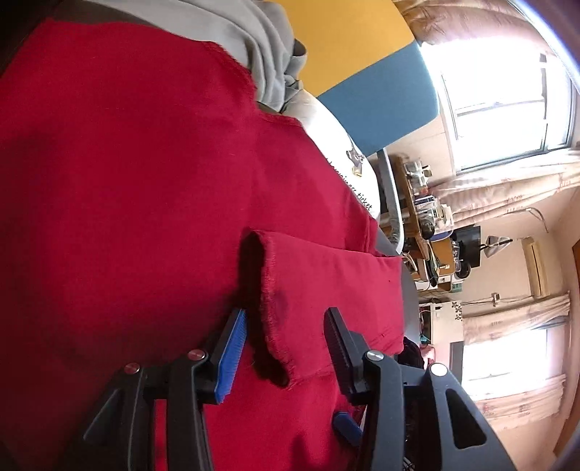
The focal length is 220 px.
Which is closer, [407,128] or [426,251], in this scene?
[407,128]

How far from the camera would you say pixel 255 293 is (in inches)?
5.23

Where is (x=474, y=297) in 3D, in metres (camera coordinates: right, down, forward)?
(2.455, 0.627, 2.067)

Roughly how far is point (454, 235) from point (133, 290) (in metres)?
2.584

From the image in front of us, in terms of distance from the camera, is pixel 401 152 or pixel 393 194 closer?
pixel 393 194

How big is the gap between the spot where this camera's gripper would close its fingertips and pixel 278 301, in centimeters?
0.7

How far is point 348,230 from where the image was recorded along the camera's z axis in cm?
25.2

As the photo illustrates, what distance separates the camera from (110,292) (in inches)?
2.92

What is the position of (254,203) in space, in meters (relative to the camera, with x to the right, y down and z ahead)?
(-0.022, -0.031, 0.146)

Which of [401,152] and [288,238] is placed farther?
[401,152]

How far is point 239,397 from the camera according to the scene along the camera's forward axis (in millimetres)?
106

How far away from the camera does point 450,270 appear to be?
5.724 feet

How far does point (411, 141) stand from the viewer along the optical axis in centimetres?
105.7

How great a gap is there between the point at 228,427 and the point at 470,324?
3212mm

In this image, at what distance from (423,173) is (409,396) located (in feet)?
4.637

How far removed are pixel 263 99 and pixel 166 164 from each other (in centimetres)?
45.9

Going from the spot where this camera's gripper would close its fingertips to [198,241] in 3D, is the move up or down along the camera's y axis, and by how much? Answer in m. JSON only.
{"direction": "up", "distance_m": 0.039}

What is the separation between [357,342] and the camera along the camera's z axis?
0.288 feet

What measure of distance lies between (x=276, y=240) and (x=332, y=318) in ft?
0.205

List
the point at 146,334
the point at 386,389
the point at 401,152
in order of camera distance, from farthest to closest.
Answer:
1. the point at 401,152
2. the point at 146,334
3. the point at 386,389

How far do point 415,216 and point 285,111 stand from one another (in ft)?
2.902

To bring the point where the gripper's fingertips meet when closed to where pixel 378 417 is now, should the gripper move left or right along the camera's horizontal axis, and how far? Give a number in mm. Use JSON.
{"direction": "right", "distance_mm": 26}

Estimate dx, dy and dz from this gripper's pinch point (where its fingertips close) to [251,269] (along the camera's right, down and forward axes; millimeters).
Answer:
(-22, -22, 4)

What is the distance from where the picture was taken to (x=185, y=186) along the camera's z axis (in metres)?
0.108

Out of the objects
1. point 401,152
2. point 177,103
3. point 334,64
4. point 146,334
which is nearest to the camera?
point 146,334

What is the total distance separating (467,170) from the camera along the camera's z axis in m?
1.177

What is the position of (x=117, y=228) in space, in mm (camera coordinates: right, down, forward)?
(-79, -10, 80)
